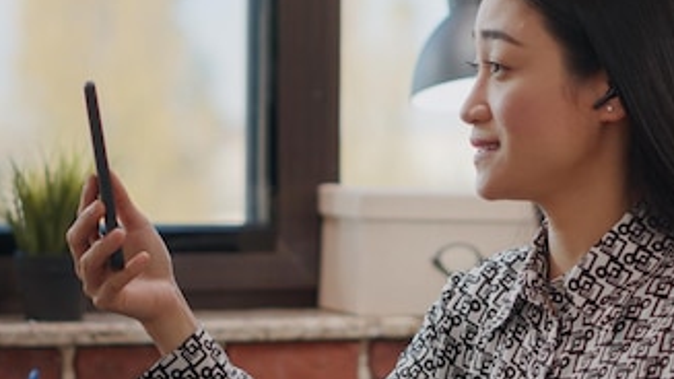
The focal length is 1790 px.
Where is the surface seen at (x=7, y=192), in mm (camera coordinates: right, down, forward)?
(-410, 4, 2248)

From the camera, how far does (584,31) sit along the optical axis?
1.57 meters

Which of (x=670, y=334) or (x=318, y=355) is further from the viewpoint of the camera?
(x=318, y=355)

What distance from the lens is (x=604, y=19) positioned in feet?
5.10

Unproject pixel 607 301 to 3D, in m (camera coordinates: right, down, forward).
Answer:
(0.24, 0.10, 1.56)

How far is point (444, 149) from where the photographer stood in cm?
255

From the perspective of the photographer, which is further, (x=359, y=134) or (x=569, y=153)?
(x=359, y=134)

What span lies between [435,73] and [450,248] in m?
0.38

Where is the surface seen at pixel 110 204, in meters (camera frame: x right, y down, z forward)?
(-0.20, 0.01, 1.59)

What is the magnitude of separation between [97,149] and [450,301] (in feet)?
1.26

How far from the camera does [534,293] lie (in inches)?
63.7

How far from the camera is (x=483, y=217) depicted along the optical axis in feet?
7.97

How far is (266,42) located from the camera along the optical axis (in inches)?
96.6

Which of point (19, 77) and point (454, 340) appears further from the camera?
point (19, 77)

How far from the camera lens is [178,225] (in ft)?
7.92

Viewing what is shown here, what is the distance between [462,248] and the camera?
2423 mm

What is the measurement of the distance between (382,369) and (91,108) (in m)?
0.84

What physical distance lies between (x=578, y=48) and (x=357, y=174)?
96cm

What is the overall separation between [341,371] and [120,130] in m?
0.43

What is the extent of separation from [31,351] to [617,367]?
874mm

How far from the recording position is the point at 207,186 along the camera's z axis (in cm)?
244
